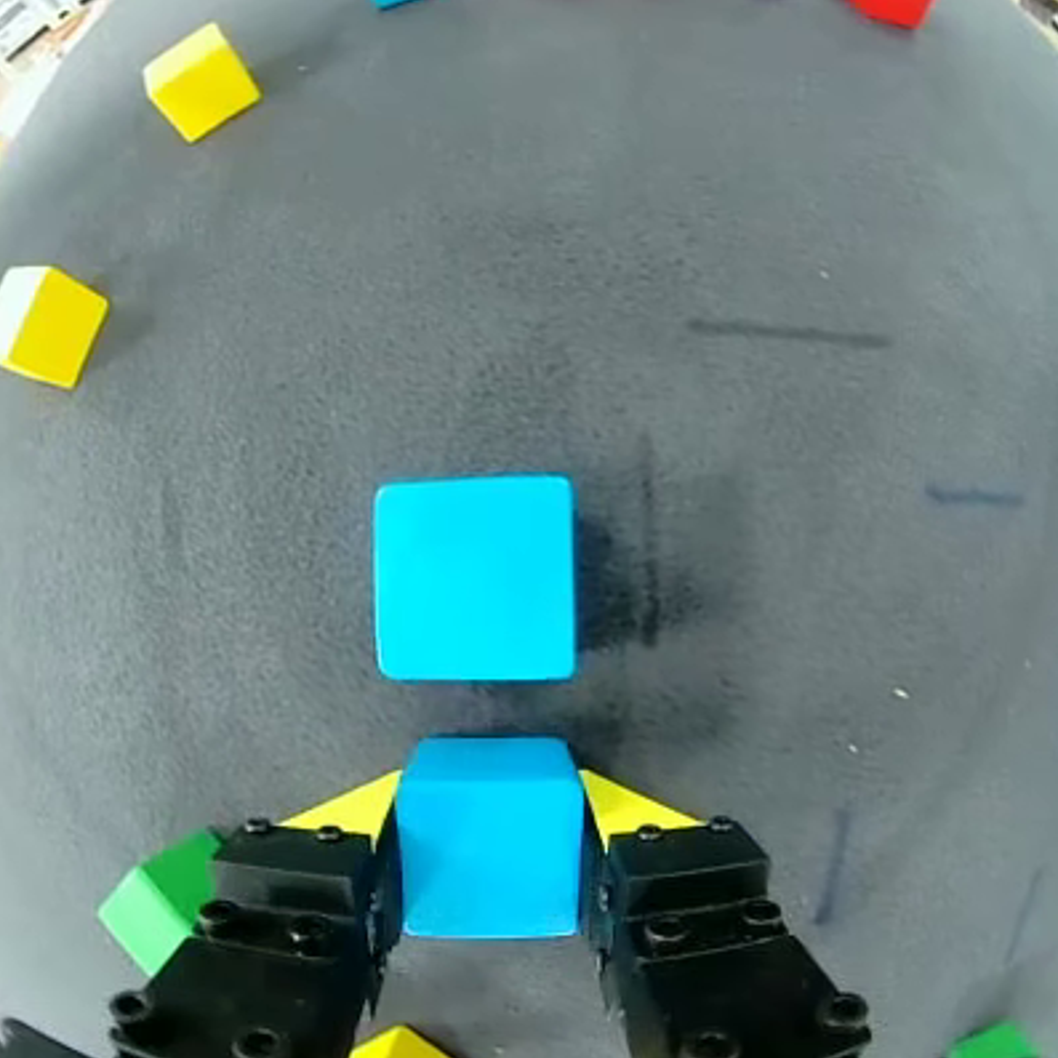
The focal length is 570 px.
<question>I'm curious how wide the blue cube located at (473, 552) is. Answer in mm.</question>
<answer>29</answer>
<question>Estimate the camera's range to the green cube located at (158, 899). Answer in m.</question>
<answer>0.088</answer>
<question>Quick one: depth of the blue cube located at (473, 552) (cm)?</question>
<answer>8.2</answer>
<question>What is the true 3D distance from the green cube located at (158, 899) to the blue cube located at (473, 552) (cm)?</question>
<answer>10.0</answer>
